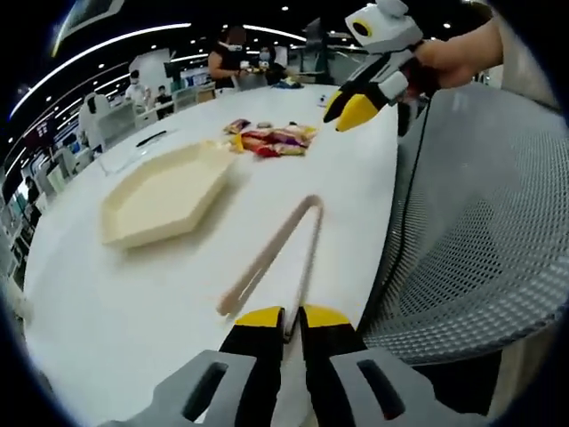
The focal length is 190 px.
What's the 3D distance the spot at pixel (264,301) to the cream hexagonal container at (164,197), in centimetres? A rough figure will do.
20
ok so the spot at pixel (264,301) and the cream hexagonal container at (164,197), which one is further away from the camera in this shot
cream hexagonal container at (164,197)
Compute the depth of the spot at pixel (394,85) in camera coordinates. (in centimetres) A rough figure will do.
13
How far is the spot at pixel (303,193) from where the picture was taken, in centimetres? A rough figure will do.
21
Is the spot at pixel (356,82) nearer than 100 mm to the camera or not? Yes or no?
No
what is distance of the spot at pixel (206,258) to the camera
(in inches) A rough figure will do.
6
